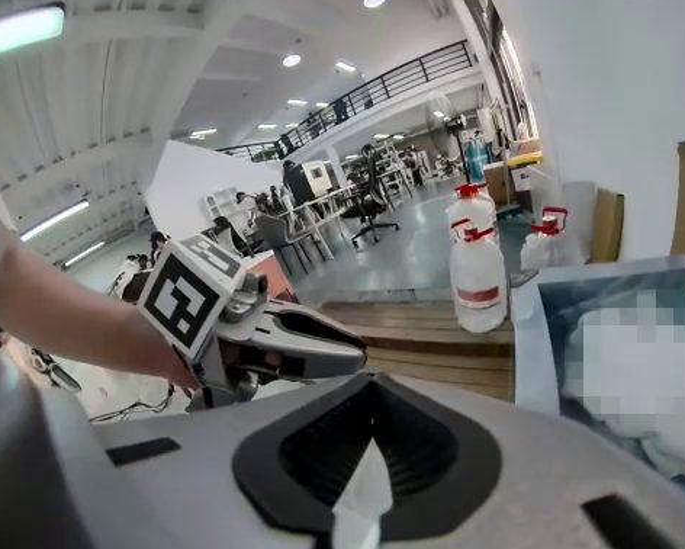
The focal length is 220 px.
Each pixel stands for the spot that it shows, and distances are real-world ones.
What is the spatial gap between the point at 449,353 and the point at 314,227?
7.160ft

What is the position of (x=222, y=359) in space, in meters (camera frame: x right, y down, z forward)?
(-0.097, 0.068, 0.162)

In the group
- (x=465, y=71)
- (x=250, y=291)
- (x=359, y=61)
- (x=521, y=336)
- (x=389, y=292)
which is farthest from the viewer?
(x=359, y=61)

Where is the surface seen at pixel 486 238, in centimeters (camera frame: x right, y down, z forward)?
(64.2, -15.7, 83.7)

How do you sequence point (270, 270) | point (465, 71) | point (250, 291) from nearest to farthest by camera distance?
1. point (250, 291)
2. point (270, 270)
3. point (465, 71)

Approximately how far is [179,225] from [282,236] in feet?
10.083

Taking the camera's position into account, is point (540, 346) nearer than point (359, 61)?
Yes

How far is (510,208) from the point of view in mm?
1643

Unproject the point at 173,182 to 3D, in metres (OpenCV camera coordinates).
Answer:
(-3.545, -1.835, 3.779)

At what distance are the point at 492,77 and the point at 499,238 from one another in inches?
168.68

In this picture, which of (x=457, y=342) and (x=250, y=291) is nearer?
(x=250, y=291)

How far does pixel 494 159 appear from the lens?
3761 mm

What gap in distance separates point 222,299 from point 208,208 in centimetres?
537.2

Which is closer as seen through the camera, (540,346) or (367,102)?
(540,346)

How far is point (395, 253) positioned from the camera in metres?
2.144

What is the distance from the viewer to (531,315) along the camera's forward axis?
263 mm

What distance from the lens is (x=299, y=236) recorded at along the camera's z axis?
2.551 m

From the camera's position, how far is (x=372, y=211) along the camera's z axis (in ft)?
8.717

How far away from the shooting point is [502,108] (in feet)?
9.839

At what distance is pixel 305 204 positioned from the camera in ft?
8.364

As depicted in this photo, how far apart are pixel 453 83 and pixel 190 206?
21.879ft

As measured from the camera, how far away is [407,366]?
112.3 cm

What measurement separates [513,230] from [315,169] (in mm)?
2372
